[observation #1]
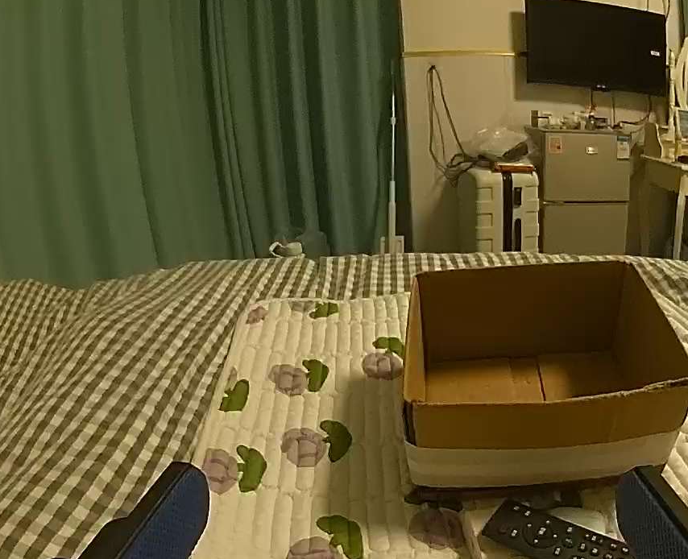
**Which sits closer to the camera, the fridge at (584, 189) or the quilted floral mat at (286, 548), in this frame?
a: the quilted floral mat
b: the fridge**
a: the quilted floral mat

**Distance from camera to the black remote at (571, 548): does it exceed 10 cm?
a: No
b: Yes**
b: Yes

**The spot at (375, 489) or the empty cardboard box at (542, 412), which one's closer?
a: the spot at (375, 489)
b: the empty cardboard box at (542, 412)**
b: the empty cardboard box at (542, 412)

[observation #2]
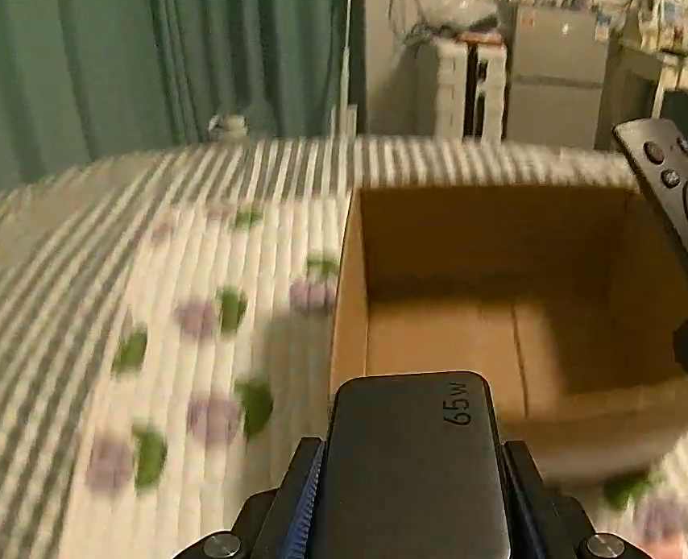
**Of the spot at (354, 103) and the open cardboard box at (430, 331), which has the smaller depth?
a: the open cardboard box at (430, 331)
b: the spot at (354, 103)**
a: the open cardboard box at (430, 331)

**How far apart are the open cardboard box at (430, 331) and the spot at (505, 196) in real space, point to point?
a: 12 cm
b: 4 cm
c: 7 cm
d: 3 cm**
a: 12 cm

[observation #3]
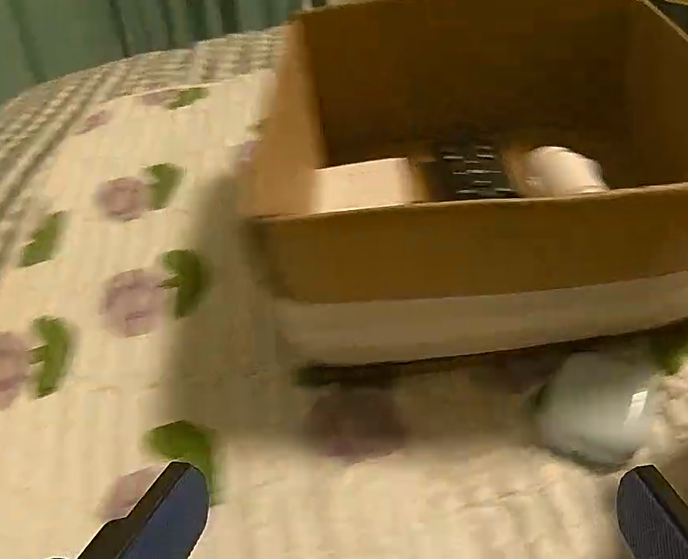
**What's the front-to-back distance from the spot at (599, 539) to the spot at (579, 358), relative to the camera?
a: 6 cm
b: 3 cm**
a: 6 cm

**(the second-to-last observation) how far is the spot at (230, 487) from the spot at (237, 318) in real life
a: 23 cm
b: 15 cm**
b: 15 cm

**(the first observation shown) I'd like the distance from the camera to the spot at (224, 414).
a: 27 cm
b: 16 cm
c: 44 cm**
c: 44 cm

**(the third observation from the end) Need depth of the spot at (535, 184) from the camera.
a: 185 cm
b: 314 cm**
a: 185 cm

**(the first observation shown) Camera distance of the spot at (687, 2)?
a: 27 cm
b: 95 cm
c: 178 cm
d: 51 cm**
c: 178 cm

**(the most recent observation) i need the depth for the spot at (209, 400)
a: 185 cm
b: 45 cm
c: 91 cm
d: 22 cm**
d: 22 cm

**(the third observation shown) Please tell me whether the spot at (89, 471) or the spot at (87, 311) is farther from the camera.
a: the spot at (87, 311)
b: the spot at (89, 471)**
a: the spot at (87, 311)

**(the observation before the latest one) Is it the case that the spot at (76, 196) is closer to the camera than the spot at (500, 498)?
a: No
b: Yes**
a: No

